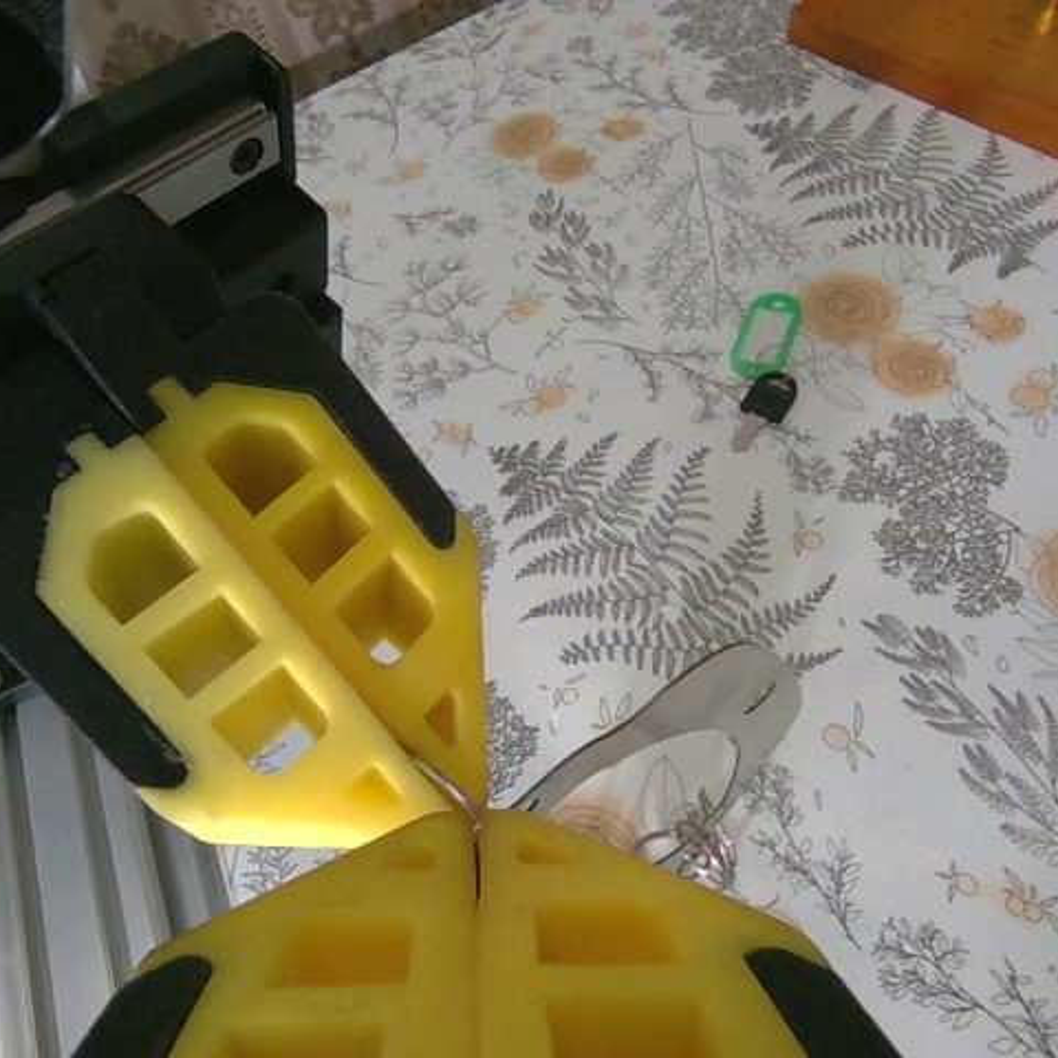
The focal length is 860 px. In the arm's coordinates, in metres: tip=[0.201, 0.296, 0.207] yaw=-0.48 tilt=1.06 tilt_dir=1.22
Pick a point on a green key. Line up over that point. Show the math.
Green key: pixel (765, 362)
Spot straight below the gripper: (619, 1017)
Gap right in the picture ≈ 0.087 m
Gap up in the picture ≈ 0.234 m
Picture right, in the arm's axes = (cos(yaw), sin(yaw)) = (cos(-0.48), sin(-0.48)) = (0.887, -0.462)
Picture up, in the arm's axes = (-sin(yaw), cos(yaw)) = (0.462, 0.887)
Move = gap right * picture right + gap up * picture up = 0.087 * (0.887, -0.462) + 0.234 * (0.462, 0.887) = (0.185, 0.167) m
Target = tip + move = (0.201, 0.296) + (0.185, 0.167) = (0.386, 0.463) m
Distance to move = sqrt(0.185^2 + 0.167^2) = 0.249 m
Lined up to begin with (within 0.02 m)? 0.249 >= 0.02, so no
